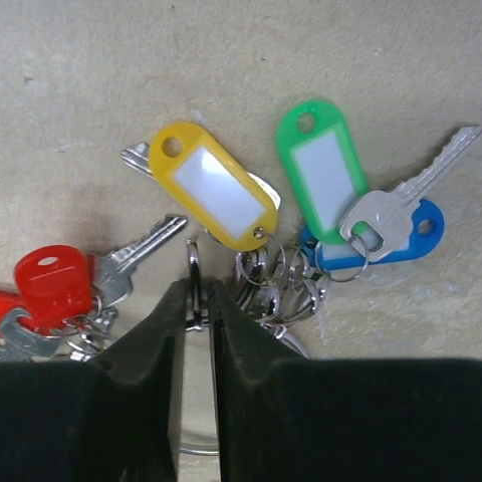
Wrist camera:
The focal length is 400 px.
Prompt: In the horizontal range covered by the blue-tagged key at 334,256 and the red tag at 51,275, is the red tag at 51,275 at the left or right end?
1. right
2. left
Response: 2. left

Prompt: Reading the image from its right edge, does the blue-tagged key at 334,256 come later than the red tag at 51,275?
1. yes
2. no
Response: 2. no

